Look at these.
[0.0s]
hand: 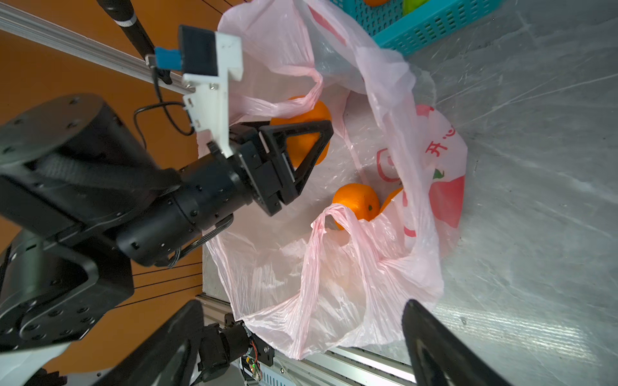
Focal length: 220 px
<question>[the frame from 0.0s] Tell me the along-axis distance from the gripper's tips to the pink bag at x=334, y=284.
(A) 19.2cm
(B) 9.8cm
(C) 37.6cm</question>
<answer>(B)</answer>
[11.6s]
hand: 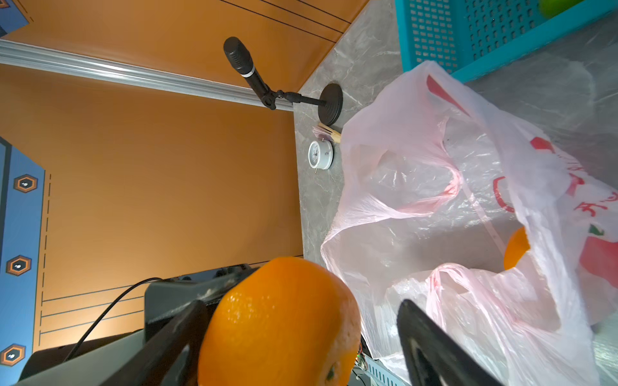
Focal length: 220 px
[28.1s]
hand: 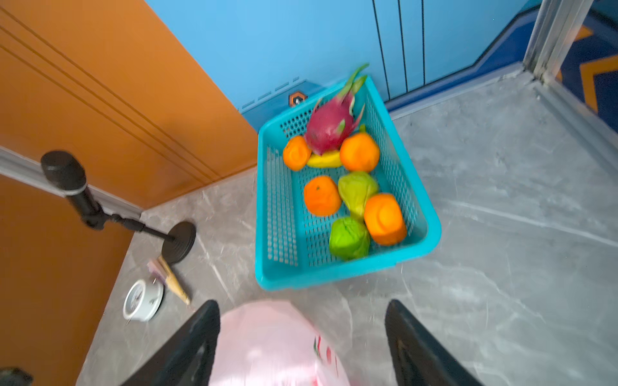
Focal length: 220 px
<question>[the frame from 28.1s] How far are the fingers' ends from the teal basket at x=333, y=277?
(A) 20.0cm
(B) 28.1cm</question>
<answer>(A)</answer>
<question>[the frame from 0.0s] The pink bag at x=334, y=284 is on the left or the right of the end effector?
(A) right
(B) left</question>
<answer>(A)</answer>
